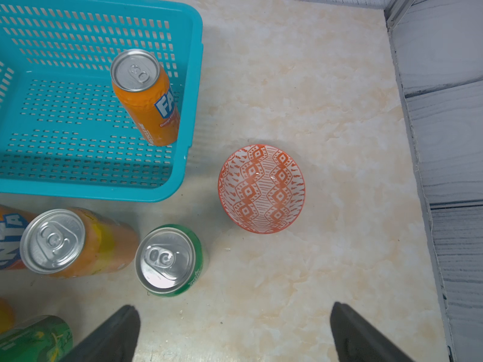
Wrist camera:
Is the turquoise basket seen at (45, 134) at a distance of less than 30 inches from the tips of the gripper fingers?
=> yes
Is the closest approach of the TCP's axis to the green can seen at (170, 255) within 2 inches?
=> no
Could you estimate how far the orange can seen at (142, 88) is from the fingertips of the gripper?
=> 9.0 inches
Relative to the hand, does the patterned bowl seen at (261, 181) fall on the left or right?
=> right
How far must the end effector move forward until its tips are level with the green can seen at (170, 255)?
=> 3.1 inches
